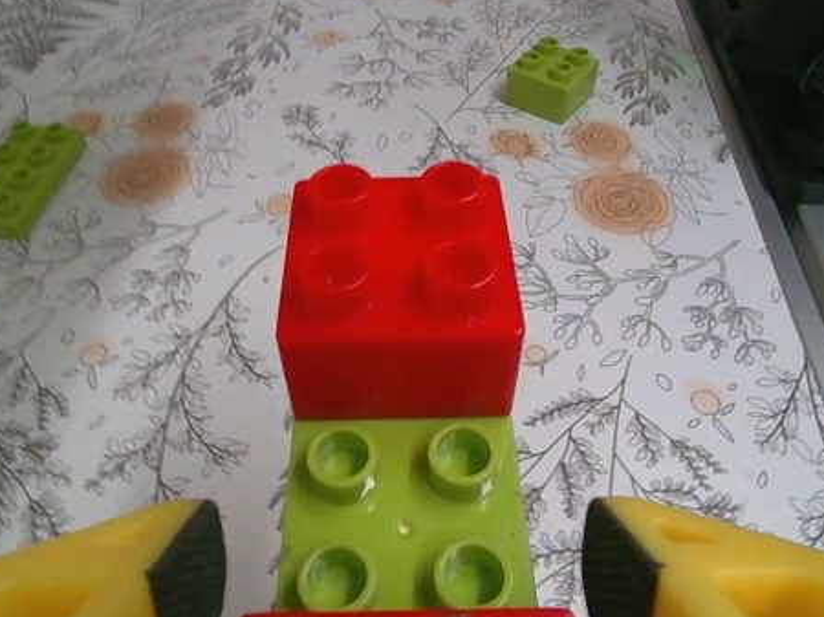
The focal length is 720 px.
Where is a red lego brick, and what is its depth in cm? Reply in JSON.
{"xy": [401, 324], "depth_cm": 8.9}
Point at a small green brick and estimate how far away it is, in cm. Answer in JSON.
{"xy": [10, 191], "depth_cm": 28.9}
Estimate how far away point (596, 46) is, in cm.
37.7
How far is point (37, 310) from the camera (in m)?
0.258
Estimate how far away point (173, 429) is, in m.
0.223
